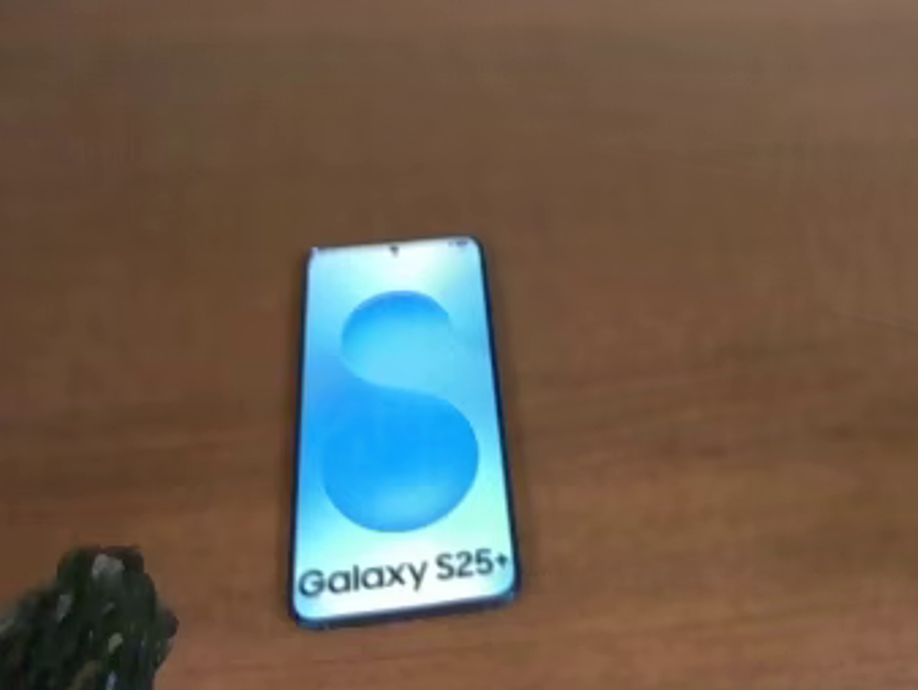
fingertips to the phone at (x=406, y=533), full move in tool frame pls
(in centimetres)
left 5.8 cm / down 13.3 cm / forward 15.7 cm

